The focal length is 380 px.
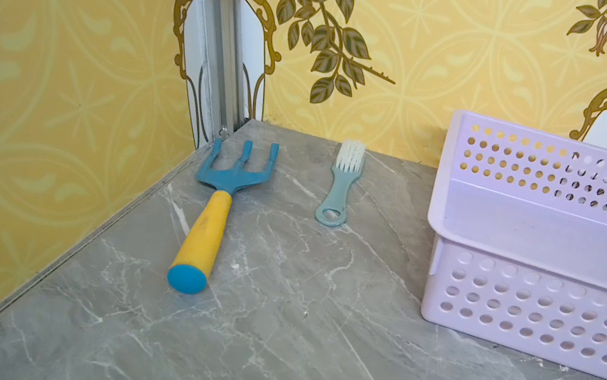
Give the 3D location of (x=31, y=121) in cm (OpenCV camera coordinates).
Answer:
(-19.4, -4.4, 33.5)

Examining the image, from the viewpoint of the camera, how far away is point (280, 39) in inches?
20.46

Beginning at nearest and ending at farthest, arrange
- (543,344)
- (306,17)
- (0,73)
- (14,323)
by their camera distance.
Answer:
1. (543,344)
2. (14,323)
3. (0,73)
4. (306,17)

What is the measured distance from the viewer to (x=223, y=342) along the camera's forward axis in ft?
0.83

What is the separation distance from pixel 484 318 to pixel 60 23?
1.242 ft

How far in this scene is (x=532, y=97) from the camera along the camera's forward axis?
0.44m

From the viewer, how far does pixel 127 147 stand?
434 millimetres

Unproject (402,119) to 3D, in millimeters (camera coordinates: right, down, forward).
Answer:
(137, -89, 506)

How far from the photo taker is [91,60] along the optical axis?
14.80 inches

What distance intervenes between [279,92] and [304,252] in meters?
0.29

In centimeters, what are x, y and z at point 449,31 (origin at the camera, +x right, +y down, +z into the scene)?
(17.7, -17.6, 44.5)

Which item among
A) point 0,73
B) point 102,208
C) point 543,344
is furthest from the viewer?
point 102,208

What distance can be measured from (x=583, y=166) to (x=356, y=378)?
1.171ft

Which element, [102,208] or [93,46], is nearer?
[93,46]

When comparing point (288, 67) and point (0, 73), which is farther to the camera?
point (288, 67)

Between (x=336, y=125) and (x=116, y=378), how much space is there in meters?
0.39

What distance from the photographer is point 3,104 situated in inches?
12.37

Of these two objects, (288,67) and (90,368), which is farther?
(288,67)

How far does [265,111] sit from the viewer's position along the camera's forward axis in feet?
1.88

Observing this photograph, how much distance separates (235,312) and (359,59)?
1.130 feet

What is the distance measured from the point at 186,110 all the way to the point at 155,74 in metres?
0.07

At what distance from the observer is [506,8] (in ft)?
1.36

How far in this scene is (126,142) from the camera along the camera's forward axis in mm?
432
